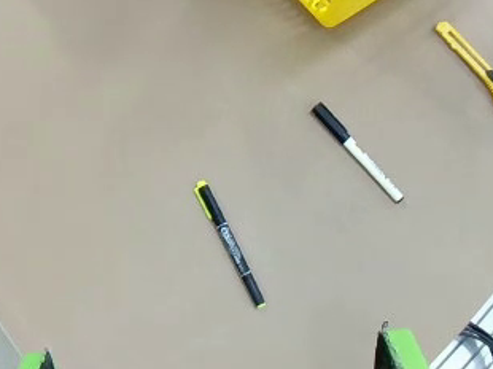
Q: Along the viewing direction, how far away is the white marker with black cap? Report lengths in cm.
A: approximately 60.1 cm
